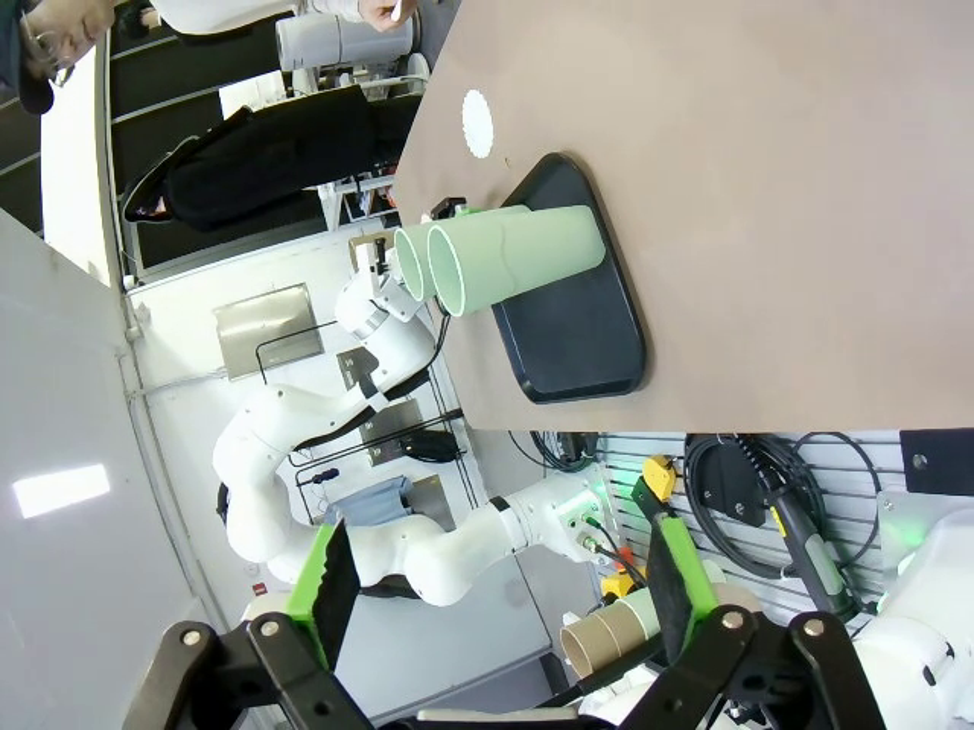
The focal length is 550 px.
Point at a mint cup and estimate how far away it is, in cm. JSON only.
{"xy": [492, 259], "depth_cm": 47.4}
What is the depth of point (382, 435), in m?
4.06
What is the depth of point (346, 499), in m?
3.89
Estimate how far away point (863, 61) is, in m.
0.22
